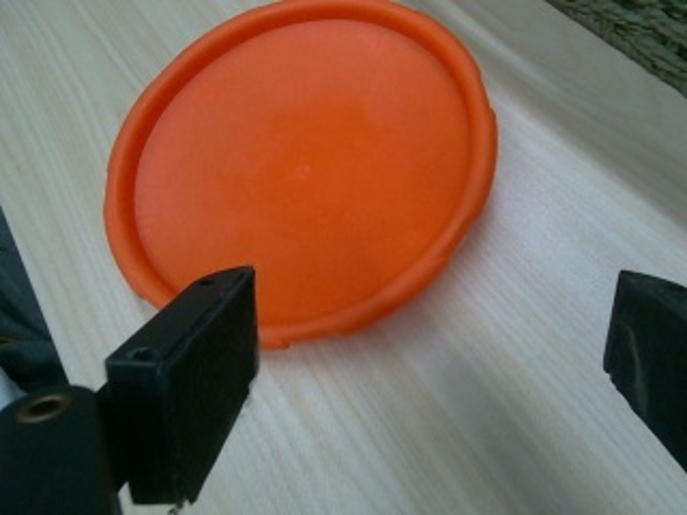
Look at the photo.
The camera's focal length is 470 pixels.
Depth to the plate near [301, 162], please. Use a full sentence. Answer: The z-distance from the camera to the plate near [301, 162] is 193 millimeters.
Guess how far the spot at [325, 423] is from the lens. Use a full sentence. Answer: Along the camera's viewing axis, the spot at [325, 423] is 158 millimeters out.
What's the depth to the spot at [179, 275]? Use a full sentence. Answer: The spot at [179, 275] is at a depth of 179 millimeters.
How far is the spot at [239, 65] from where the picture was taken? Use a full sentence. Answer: The spot at [239, 65] sits 213 millimeters from the camera.
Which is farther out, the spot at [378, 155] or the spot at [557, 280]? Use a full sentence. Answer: In terms of distance to the camera, between the spot at [378, 155] and the spot at [557, 280] the larger belongs to the spot at [378, 155].
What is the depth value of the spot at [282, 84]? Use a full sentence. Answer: The depth of the spot at [282, 84] is 206 millimeters.
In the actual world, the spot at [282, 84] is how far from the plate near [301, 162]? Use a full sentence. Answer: From the spot at [282, 84] to the plate near [301, 162] it is 40 millimeters.
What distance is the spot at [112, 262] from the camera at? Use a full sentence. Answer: In this image, the depth of the spot at [112, 262] is roughly 207 millimeters.
